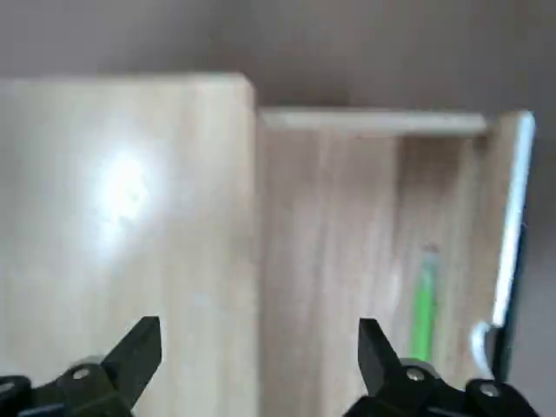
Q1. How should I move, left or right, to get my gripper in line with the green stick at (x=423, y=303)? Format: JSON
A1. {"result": "right"}

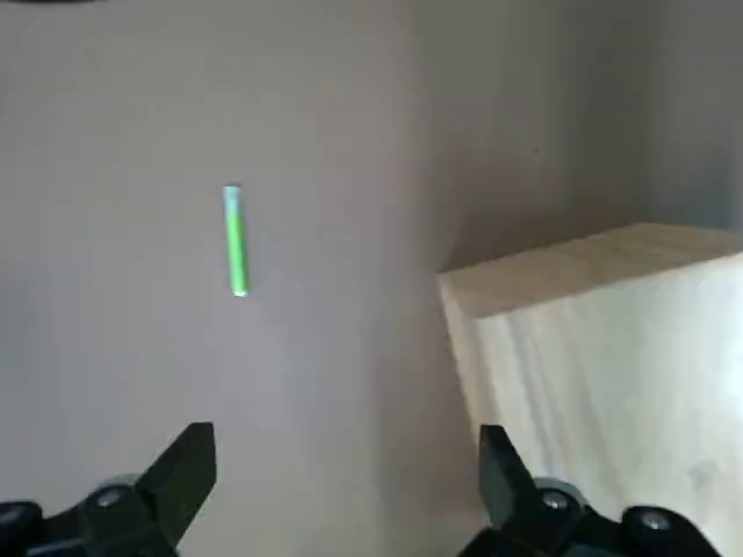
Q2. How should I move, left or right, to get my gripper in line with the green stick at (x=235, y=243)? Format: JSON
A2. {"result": "left"}

